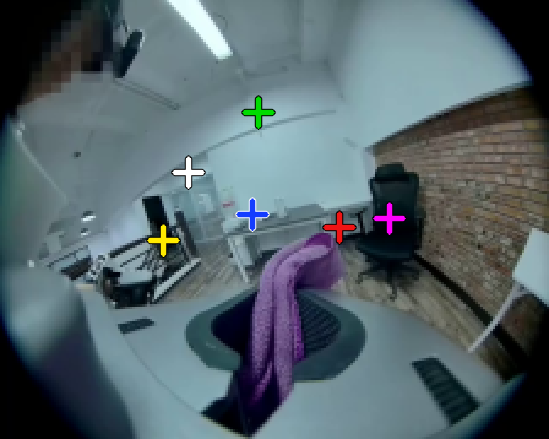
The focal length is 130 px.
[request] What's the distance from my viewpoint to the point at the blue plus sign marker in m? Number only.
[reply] 2.15
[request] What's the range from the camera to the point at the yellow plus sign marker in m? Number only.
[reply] 3.02
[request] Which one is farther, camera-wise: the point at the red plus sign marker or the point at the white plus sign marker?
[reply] point at the white plus sign marker
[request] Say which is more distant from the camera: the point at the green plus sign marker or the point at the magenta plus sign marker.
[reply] point at the green plus sign marker
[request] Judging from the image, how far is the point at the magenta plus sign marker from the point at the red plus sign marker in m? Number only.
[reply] 0.98
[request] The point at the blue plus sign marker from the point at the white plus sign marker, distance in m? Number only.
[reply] 2.22
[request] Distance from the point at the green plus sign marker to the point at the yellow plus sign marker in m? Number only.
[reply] 3.99
